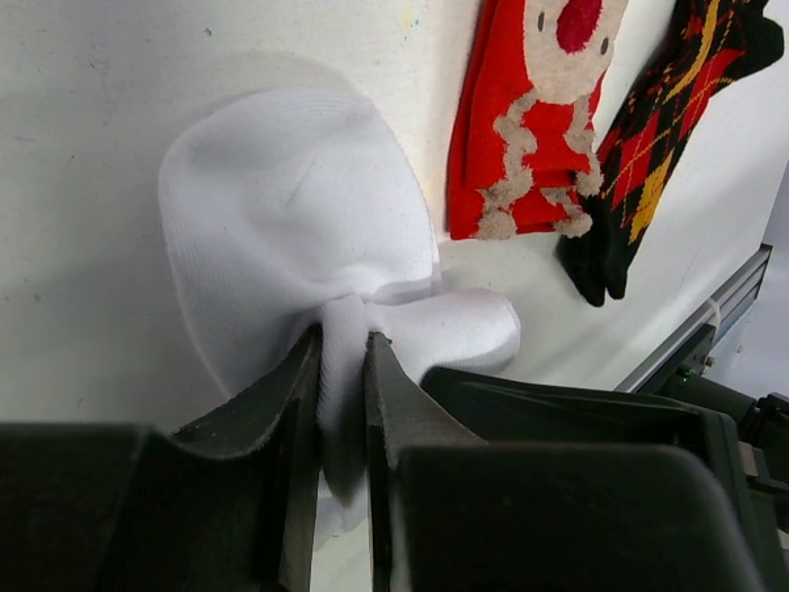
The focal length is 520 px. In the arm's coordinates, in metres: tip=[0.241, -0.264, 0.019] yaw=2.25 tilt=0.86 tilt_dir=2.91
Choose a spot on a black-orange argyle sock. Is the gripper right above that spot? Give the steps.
Black-orange argyle sock: pixel (720, 40)
Spot straight below the gripper: (316, 323)
Error right in the image ≈ 0.253 m
Error up in the image ≈ 0.089 m
Image right, in the arm's axes = (cos(yaw), sin(yaw)) = (cos(2.25), sin(2.25)) = (-0.628, 0.778)
Image up, in the arm's axes = (-sin(yaw), cos(yaw)) = (-0.778, -0.628)
Move = error right * image right + error up * image up = 0.253 * (-0.628, 0.778) + 0.089 * (-0.778, -0.628) = (-0.228, 0.141) m
Target = tip + move = (0.241, -0.264) + (-0.228, 0.141) = (0.013, -0.123) m
Length of the move = sqrt((-0.228)^2 + 0.141^2) = 0.268 m
Lined up (within 0.02 m)? 0.268 >= 0.02, so no
